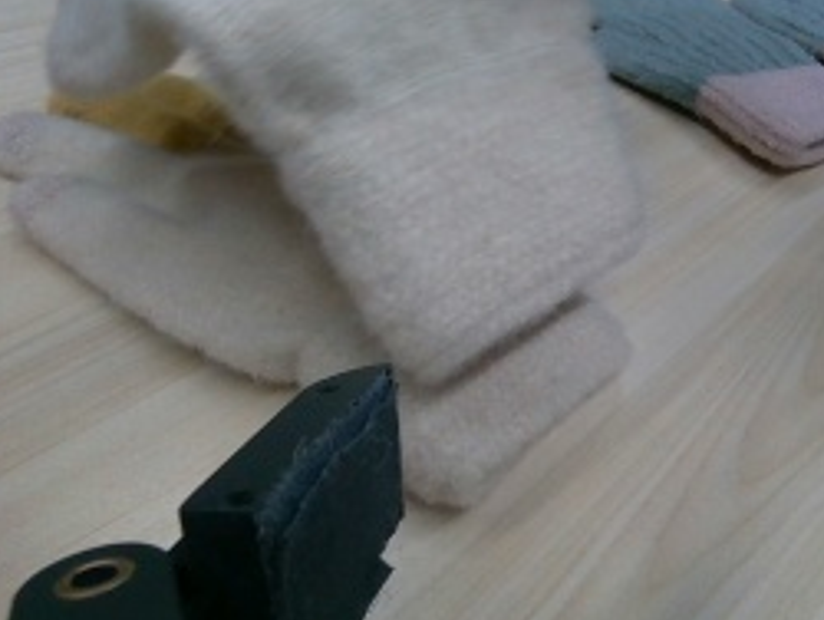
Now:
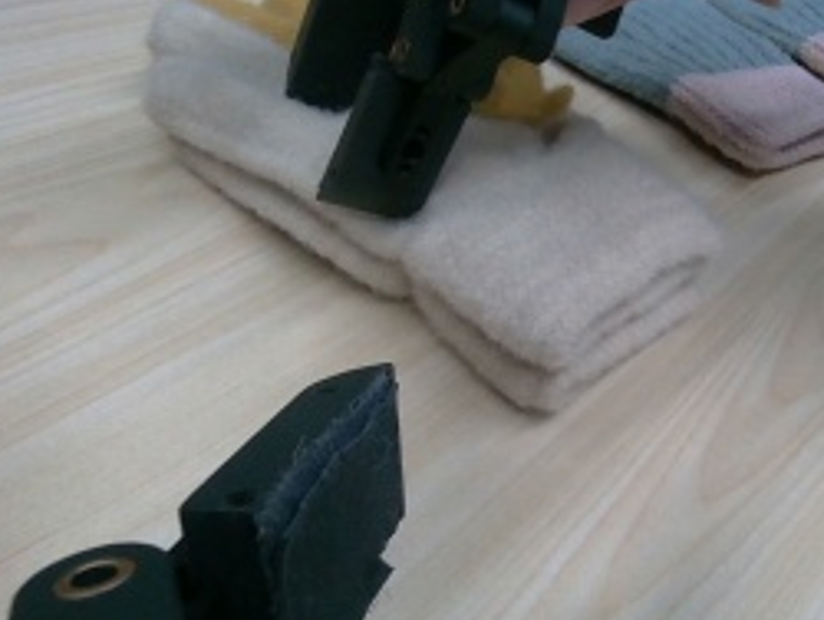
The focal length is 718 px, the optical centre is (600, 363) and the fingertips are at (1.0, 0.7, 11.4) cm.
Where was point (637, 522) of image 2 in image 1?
[681, 504]
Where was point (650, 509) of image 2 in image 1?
[693, 491]
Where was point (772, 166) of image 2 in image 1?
[801, 163]
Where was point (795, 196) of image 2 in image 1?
out of view
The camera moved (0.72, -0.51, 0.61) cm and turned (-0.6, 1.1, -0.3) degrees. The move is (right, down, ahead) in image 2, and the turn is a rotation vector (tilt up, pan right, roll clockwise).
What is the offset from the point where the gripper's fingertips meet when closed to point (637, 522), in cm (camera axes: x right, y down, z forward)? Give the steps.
In image 1: (681, 504)
Lens distortion: small
Without the rotation = (681, 504) rotated by (0.6, -1.1, 0.3) degrees = (666, 496)
Disparity in x = 666 - 637 = 29 px
Pixels from centre = 666 - 600 = 66 px
Depth = (focal length * move right - pixels from centre * move ahead) / disparity = (718 * 0.72 - 66 * 0.61) / 29 = (516.96 - 40.26) / 29 = 476.7 / 29 = 16.4 cm
Right of the camera = (x - centre x) * depth / focal length = (637 - 600) * 16.4 / 718 = 0.8 cm
Down from the camera = (y - centre y) * depth / focal length = (522 - 363) * 16.4 / 718 = 3.6 cm
From the fingertips = (right, down, depth) - fingertips = (0.8, 3.6, 16.4) - (1.0, 0.7, 11.4) = (-0.2, 2.9, 5.0) cm
Would closing now pinch that exact spot? no
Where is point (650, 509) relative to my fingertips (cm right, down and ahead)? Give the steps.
In image 1: (693, 491)
Lens distortion: small
Without the rotation = (693, 491) rotated by (0.6, -1.1, 0.3) degrees = (678, 483)
Disparity in x = 678 - 650 = 28 px
Pixels from centre = 678 - 600 = 78 px
Depth = (focal length * move right - pixels from centre * move ahead) / disparity = (718 * 0.72 - 78 * 0.61) / 28 = (516.96 - 47.58) / 28 = 469.38 / 28 = 16.8 cm
Right of the camera = (x - centre x) * depth / focal length = (650 - 600) * 16.8 / 718 = 1.2 cm
Down from the camera = (y - centre y) * depth / focal length = (509 - 363) * 16.8 / 718 = 3.4 cm
From the fingertips = (right, down, depth) - fingertips = (1.2, 3.4, 16.8) - (1.0, 0.7, 11.4) = (0.2, 2.7, 5.4) cm
Would closing now pinch that exact spot? no
